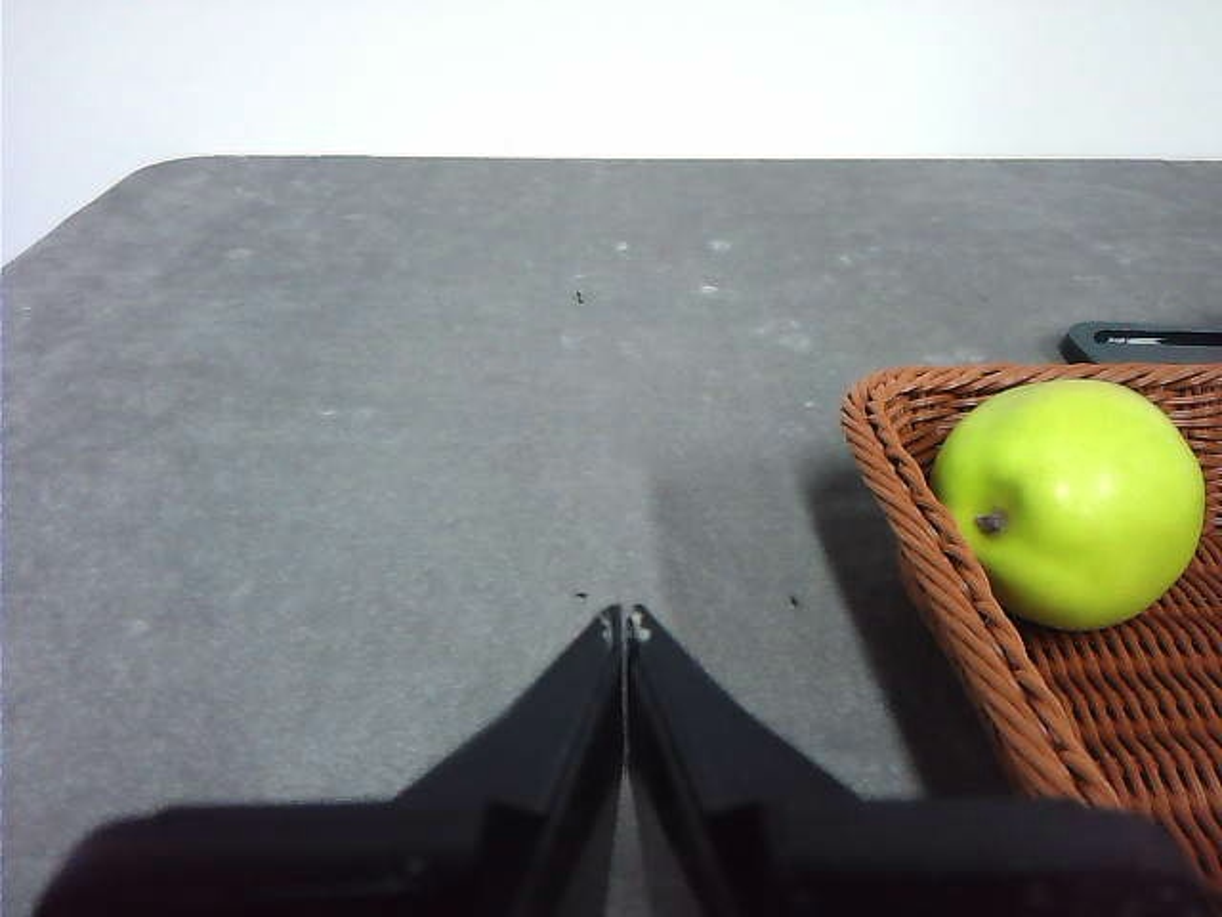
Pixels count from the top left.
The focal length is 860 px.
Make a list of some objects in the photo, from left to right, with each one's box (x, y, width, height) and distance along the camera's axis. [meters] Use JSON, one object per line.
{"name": "brown wicker basket", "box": [842, 365, 380, 523], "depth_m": 0.243}
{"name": "green apple", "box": [932, 380, 273, 250], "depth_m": 0.231}
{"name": "black plastic object", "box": [1062, 321, 160, 42], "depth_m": 0.454}

